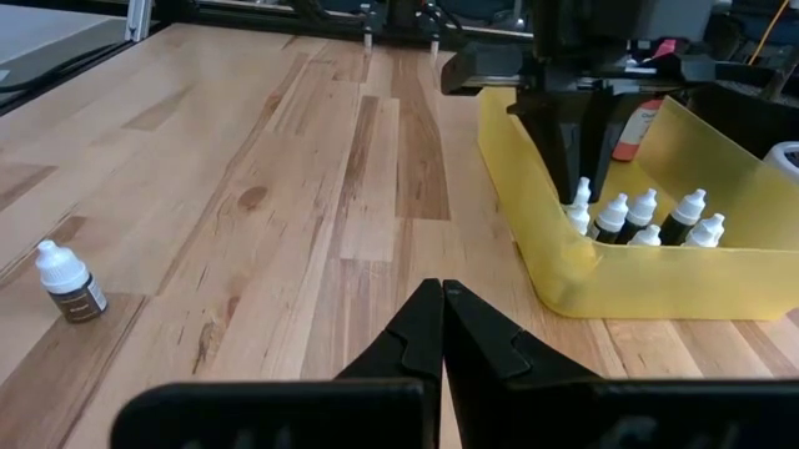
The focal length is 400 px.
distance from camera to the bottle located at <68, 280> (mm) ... 195
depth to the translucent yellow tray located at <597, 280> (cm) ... 22.6
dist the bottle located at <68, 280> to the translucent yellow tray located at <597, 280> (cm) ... 27.5
